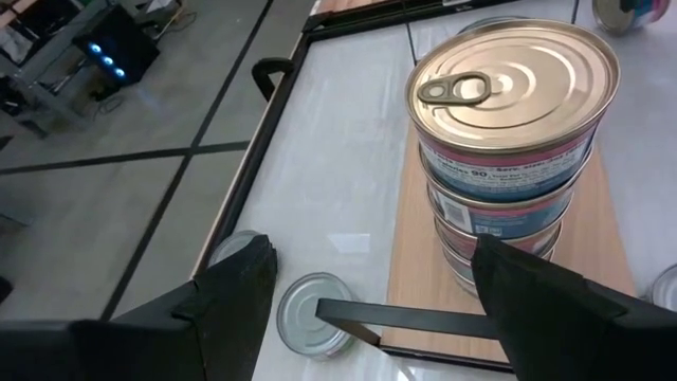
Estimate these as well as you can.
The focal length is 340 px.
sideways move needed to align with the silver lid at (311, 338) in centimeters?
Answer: Left 4.2 centimeters.
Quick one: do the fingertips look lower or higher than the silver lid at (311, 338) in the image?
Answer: Higher.
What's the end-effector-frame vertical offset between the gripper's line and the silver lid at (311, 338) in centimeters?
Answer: Down 20.7 centimeters.
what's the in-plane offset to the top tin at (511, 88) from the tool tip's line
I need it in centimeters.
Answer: Right 6.6 centimeters, up 4.8 centimeters.
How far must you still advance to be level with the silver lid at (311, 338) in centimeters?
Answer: 18.7 centimeters.
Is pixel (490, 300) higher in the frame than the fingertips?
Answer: No.
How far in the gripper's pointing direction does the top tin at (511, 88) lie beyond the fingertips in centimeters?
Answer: 6.3 centimeters.
